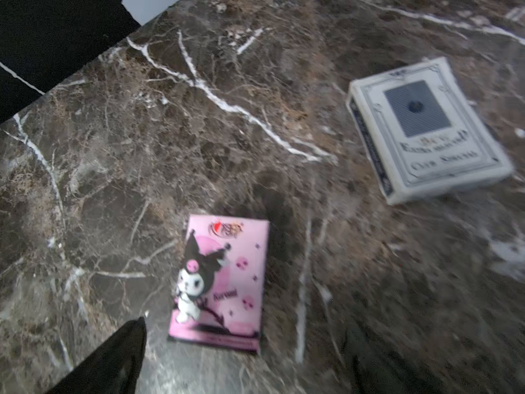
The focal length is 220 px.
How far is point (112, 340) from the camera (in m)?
0.078
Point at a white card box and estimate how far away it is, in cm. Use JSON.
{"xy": [427, 129], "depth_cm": 14.5}
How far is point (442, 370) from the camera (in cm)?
12.1
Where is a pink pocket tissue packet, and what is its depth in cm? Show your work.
Position in the image: (222, 282)
Opposite edges: (177, 276), (263, 288)
Apparent size = √((263 − 177)² + (288 − 276)²) = 87 px
Real size ≈ 5.2 cm
Distance = focal length × real size ÷ apparent size = 220 × 5.2 ÷ 87 = 13.1 cm
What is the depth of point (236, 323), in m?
0.123
